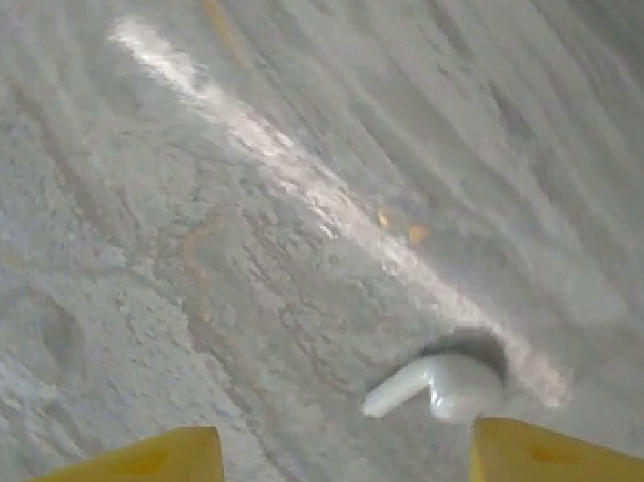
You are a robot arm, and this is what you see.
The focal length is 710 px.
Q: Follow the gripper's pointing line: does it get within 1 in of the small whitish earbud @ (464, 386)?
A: Nope
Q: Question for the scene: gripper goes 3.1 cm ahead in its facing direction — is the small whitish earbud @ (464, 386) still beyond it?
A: Yep
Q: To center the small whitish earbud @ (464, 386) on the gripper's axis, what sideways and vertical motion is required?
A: Right by 1.1 in, then down by 1.4 in
